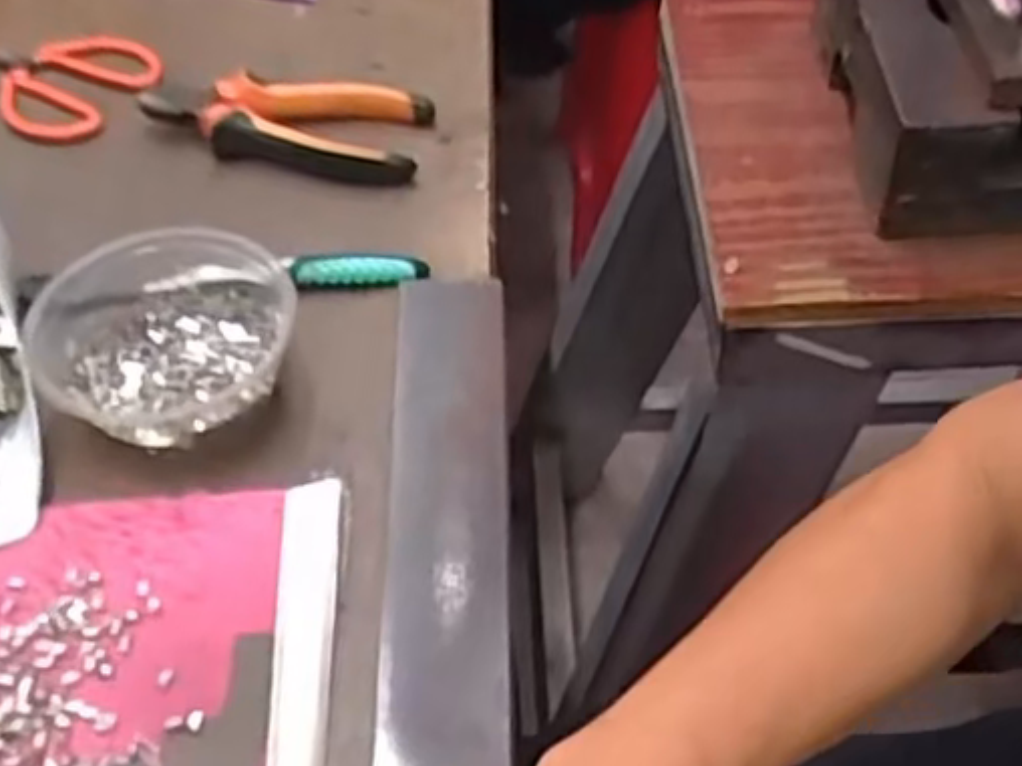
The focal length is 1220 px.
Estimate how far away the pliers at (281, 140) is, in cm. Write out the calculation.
Opposite edges: (158, 87), (432, 127)
Real span across the line of sight ~ 14.9 cm
Span in the image = sqrt((432 - 158)**2 + (127 - 87)**2) = 277 px
Distance = focal length * real span / span in the image = 1220 * 14.9 / 277 = 65.6 cm
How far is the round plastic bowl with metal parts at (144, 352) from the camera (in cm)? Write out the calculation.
Opposite edges: (22, 327), (293, 327)
Real span across the line of sight ~ 11.9 cm
Span in the image = 293 - 22 = 271 px
Distance = focal length * real span / span in the image = 1220 * 11.9 / 271 = 53.6 cm
